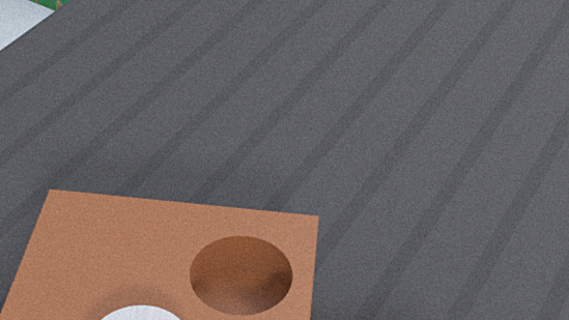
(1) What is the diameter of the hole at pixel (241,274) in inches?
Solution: 1.2 in
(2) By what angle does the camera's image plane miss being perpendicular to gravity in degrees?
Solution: 47°
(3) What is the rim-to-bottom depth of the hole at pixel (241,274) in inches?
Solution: 0.5 in
